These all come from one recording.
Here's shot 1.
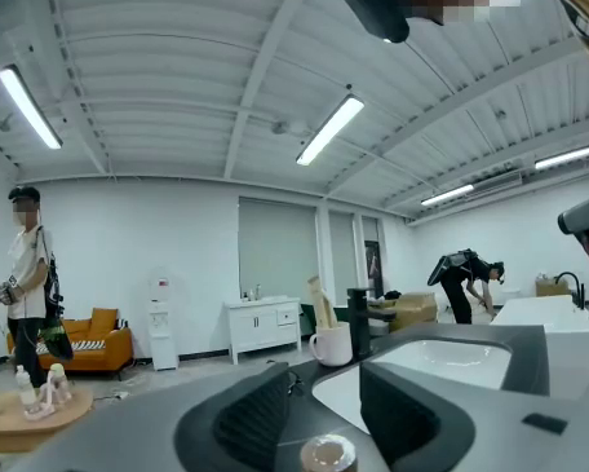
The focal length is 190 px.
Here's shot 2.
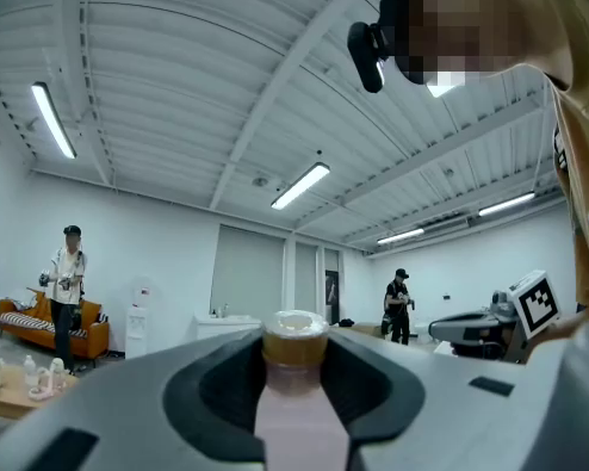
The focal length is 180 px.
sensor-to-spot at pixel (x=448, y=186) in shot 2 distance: 2.44 meters
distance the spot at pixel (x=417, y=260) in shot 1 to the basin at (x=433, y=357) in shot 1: 5.13 meters
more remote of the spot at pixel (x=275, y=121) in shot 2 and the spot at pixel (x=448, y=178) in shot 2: the spot at pixel (x=448, y=178) in shot 2
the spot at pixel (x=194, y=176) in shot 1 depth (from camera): 2.78 meters
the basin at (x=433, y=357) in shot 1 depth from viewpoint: 0.40 meters
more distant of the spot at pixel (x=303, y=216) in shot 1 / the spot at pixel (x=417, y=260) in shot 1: the spot at pixel (x=417, y=260) in shot 1
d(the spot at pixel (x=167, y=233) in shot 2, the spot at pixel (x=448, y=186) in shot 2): 4.74 meters
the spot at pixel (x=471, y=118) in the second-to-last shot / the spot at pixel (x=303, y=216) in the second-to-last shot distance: 3.03 meters
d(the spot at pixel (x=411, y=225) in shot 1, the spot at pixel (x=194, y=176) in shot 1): 4.97 meters
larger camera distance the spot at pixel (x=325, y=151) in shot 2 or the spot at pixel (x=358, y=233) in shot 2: the spot at pixel (x=358, y=233) in shot 2
